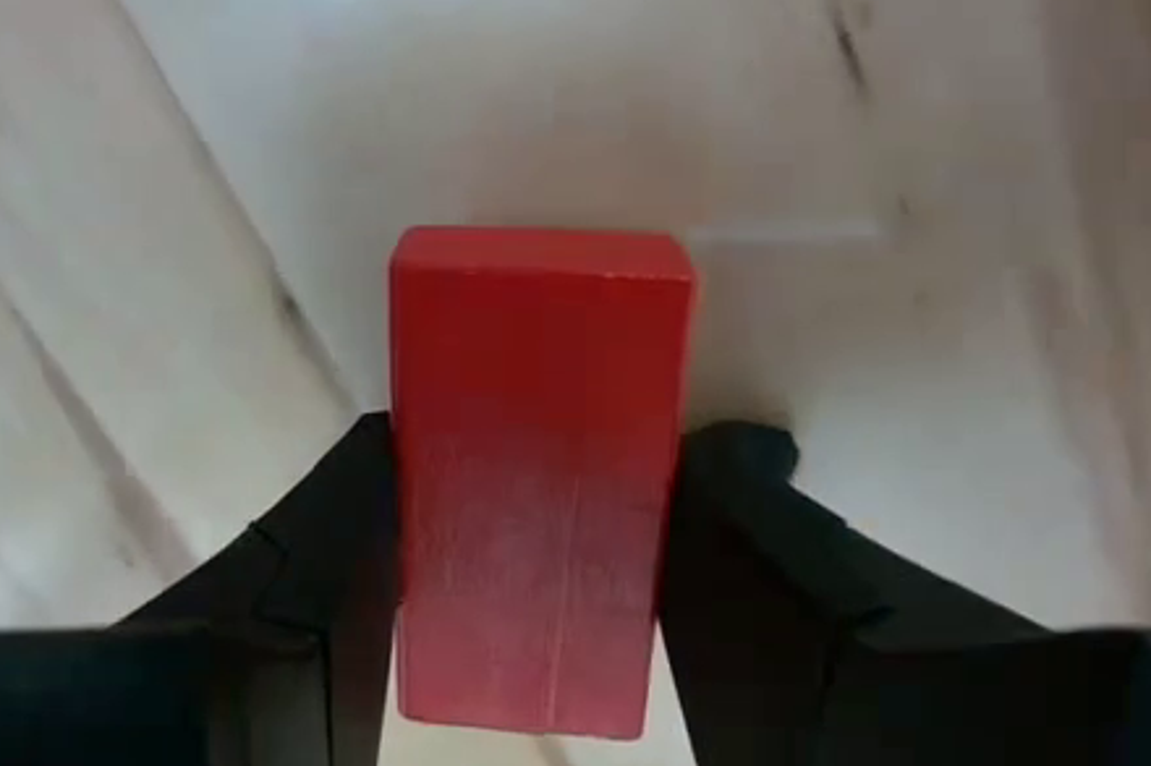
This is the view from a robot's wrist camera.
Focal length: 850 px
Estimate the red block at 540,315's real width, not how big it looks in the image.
2.9 centimeters
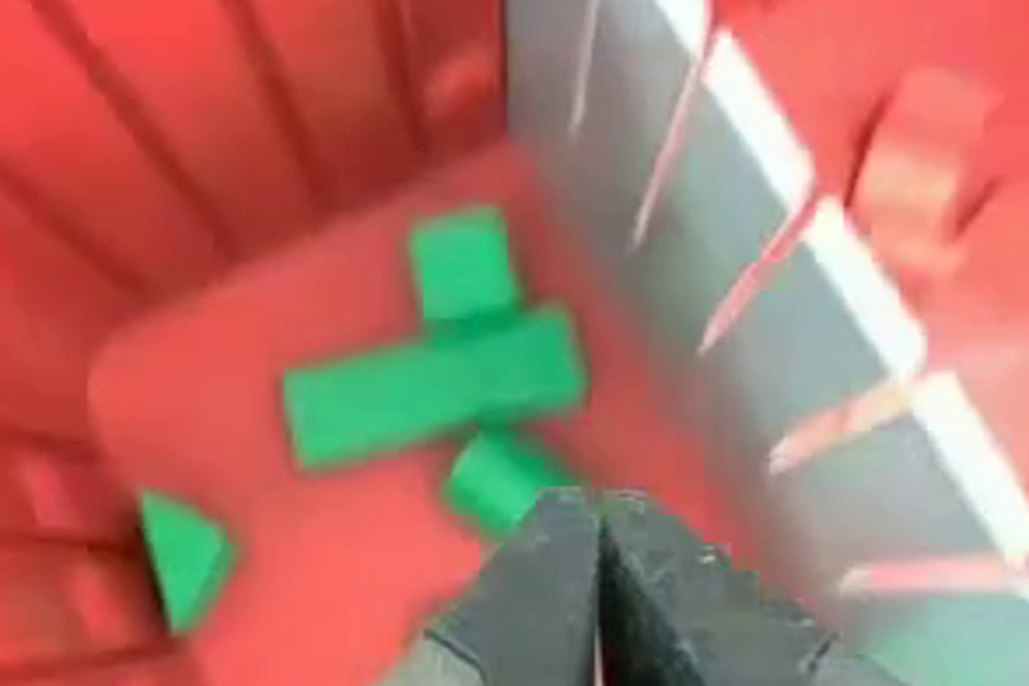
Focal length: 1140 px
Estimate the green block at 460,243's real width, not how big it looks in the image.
3.0 centimeters
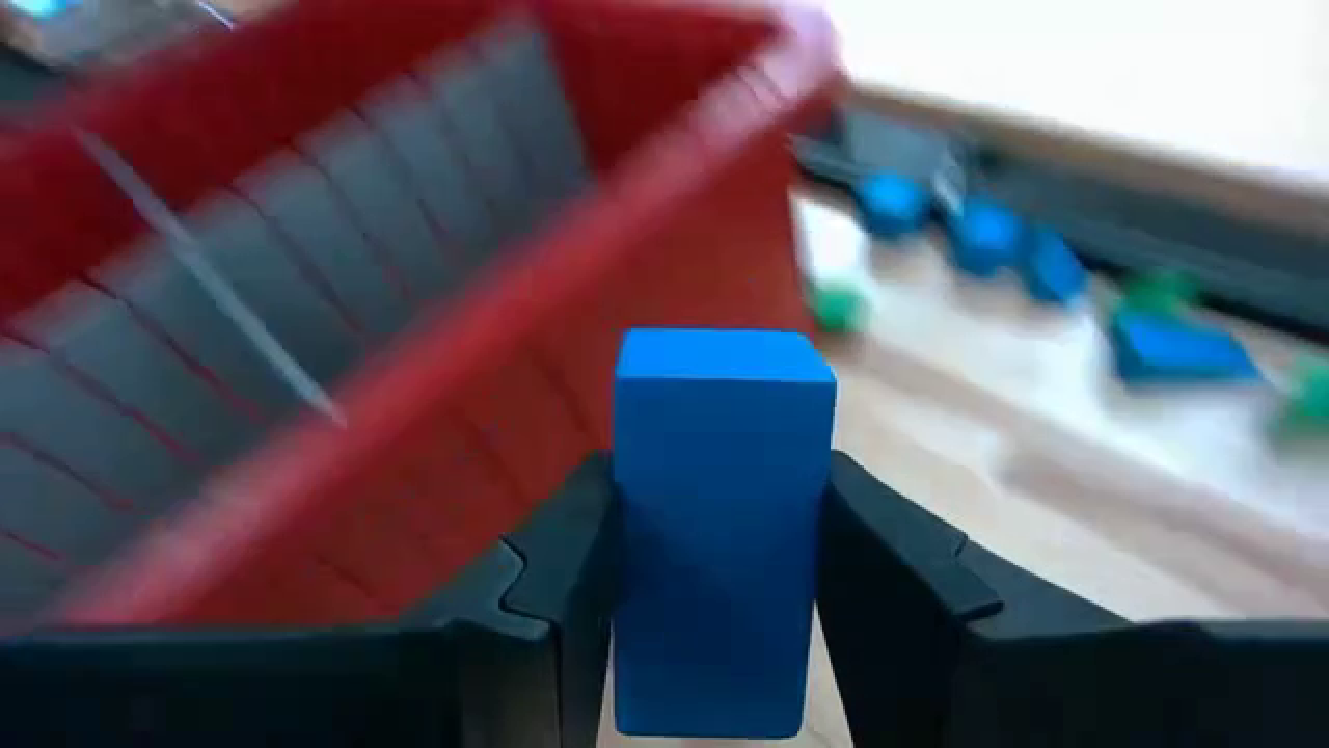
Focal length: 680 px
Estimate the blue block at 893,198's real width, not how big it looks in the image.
4.5 centimeters
